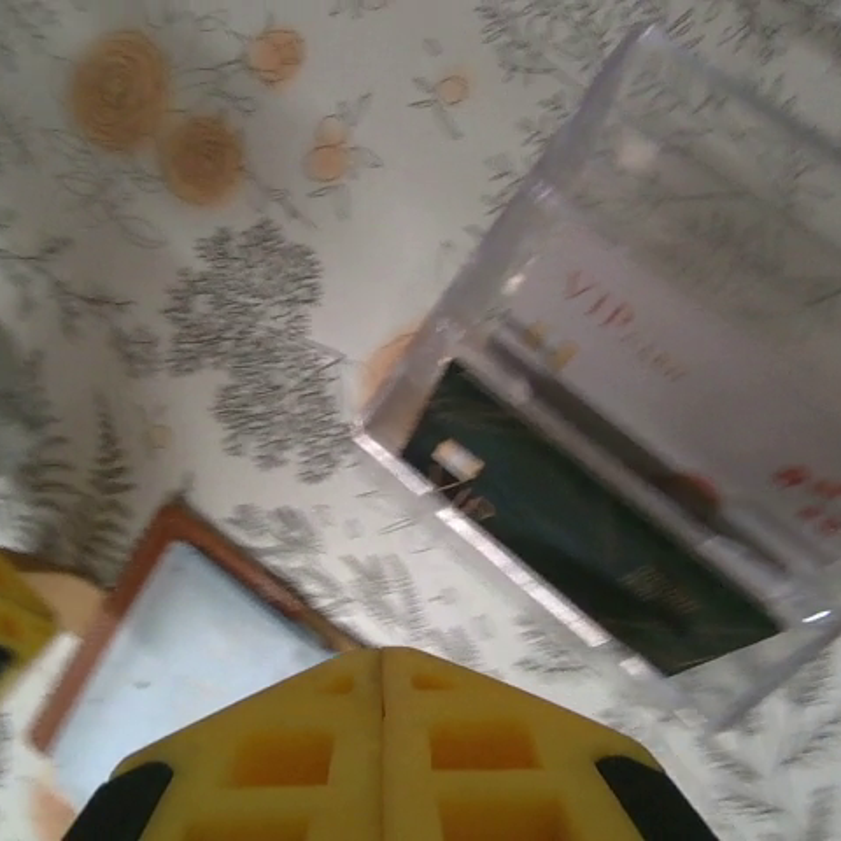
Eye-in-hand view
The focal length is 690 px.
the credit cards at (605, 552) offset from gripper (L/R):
Right by 5 centimeters
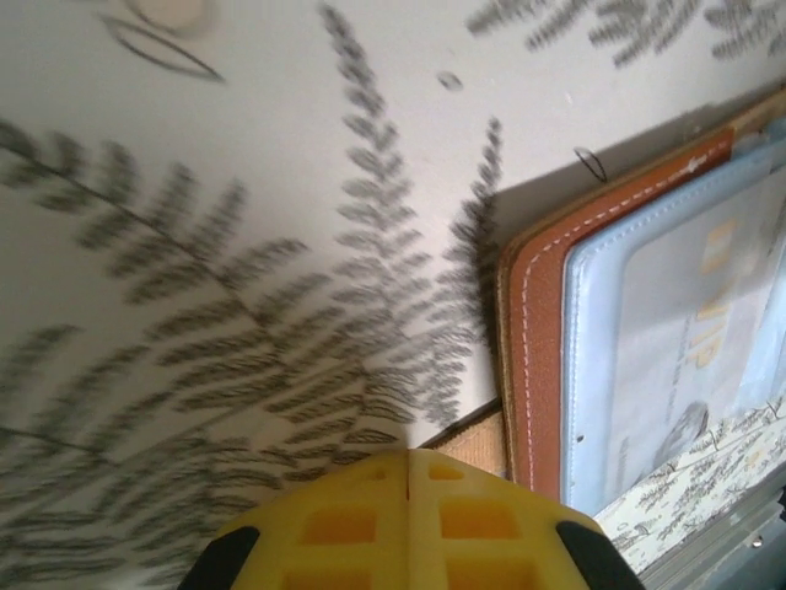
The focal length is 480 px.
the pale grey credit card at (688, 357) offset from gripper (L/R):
Right by 7 centimeters
